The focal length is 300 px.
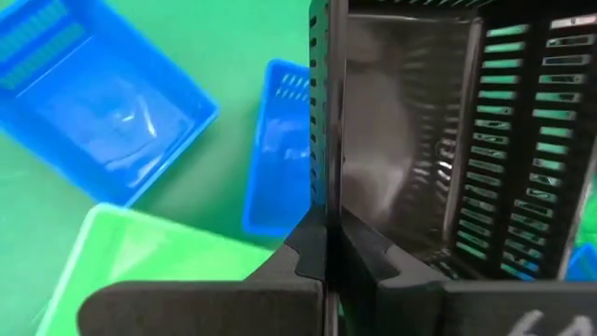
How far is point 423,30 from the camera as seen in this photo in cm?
15.4

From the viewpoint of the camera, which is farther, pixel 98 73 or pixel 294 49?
pixel 294 49

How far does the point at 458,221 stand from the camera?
177 millimetres

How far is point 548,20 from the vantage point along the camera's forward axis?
0.134 meters

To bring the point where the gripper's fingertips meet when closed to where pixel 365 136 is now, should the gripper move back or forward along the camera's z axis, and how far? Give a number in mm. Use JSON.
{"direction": "forward", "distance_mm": 48}

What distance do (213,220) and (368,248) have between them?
24.3cm

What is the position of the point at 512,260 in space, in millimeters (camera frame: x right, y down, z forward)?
(107, 46, 151)

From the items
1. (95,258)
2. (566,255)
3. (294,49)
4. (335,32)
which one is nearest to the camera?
(335,32)

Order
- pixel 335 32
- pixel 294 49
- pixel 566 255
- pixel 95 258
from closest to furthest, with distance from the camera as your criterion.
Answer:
pixel 335 32 → pixel 566 255 → pixel 95 258 → pixel 294 49

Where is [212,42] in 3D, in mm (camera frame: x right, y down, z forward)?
(-91, -132, 309)

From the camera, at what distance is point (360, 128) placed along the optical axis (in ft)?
0.513

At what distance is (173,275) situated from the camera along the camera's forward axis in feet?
0.901

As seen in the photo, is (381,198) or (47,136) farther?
(47,136)

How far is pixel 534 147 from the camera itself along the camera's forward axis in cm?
14.2

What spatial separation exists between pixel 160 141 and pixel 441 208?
0.244 metres

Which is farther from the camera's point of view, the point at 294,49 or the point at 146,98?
the point at 294,49

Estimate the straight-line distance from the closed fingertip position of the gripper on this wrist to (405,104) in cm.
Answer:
8.7

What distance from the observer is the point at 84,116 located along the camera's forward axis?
265 millimetres

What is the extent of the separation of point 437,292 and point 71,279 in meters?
0.250

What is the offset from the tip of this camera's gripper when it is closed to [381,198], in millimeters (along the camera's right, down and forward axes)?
(35, -4, 58)

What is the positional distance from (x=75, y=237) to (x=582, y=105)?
0.348 m

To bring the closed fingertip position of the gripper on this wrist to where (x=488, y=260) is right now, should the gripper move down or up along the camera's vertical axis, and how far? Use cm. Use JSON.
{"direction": "down", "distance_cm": 3.0}

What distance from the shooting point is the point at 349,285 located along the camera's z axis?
79 mm

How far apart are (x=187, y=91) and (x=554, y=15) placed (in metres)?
0.239

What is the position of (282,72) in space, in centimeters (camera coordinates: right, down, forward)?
(-1.7, -9.0, 27.6)

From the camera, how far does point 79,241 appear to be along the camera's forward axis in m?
0.206

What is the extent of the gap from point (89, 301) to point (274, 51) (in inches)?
12.84
